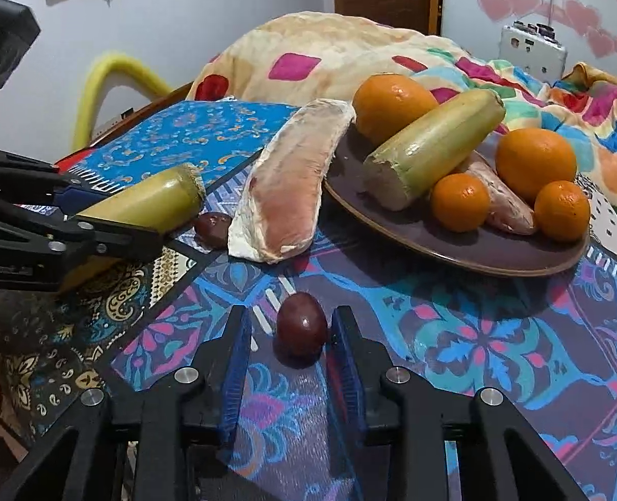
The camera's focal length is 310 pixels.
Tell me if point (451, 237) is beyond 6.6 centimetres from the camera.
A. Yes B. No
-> A
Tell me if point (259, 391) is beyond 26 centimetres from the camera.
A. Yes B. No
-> B
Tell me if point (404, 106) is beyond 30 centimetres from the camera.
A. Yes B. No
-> B
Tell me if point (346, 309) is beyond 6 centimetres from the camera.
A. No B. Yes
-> B
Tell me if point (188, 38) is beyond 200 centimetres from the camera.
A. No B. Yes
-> A
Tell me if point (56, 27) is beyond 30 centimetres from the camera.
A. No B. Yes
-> B
